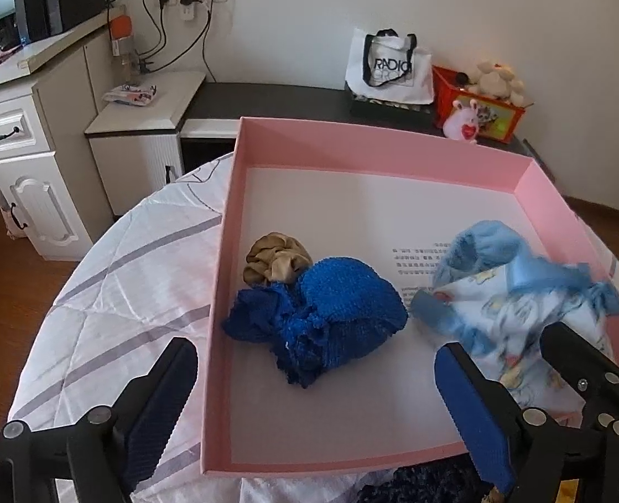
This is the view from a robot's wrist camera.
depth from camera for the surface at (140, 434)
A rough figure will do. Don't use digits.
seven centimetres
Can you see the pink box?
yes
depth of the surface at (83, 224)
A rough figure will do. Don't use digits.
ninety-two centimetres
